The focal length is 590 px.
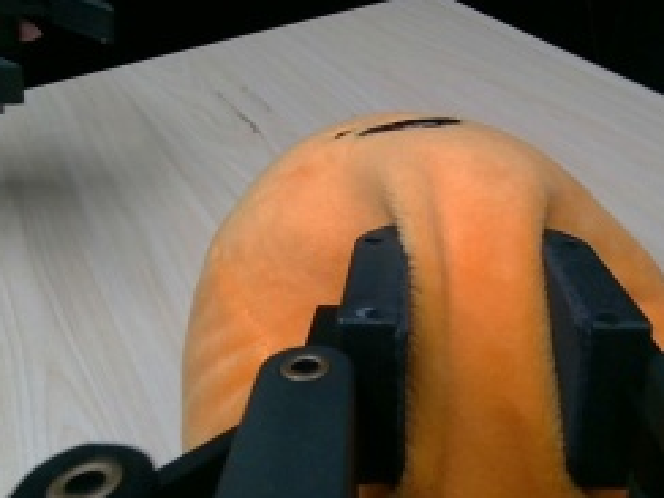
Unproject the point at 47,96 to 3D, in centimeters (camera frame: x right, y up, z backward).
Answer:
(-26.2, 14.3, -58.1)

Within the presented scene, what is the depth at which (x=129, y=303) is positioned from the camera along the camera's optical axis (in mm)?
367

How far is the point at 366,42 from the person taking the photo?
0.631m

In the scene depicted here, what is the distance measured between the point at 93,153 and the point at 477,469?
0.479 m

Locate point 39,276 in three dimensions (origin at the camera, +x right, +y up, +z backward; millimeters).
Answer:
(-179, -16, -391)

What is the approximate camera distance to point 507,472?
0.079 m

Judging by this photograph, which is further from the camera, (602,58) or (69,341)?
(602,58)

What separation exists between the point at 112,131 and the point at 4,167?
8.4 cm

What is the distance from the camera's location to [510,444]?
0.261 ft

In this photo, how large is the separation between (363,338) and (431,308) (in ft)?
0.055

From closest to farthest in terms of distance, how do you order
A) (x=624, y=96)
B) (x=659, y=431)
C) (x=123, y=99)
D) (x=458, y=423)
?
(x=659, y=431)
(x=458, y=423)
(x=624, y=96)
(x=123, y=99)

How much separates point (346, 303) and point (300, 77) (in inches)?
20.86

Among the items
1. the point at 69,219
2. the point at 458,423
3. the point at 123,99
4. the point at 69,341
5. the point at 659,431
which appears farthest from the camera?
the point at 123,99

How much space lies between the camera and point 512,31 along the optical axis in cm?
63.7

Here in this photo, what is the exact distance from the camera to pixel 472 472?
0.260 feet

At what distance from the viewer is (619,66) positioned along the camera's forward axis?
1.579m

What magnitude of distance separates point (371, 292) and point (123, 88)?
56.3 cm

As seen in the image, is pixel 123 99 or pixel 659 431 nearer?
pixel 659 431

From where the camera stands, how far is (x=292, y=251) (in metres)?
0.116

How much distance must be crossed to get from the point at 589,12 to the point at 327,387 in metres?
1.746

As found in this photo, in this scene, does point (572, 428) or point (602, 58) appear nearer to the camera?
point (572, 428)

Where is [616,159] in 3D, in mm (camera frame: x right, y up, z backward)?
(224, 71, -440)

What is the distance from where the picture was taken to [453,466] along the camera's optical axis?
8.0 cm
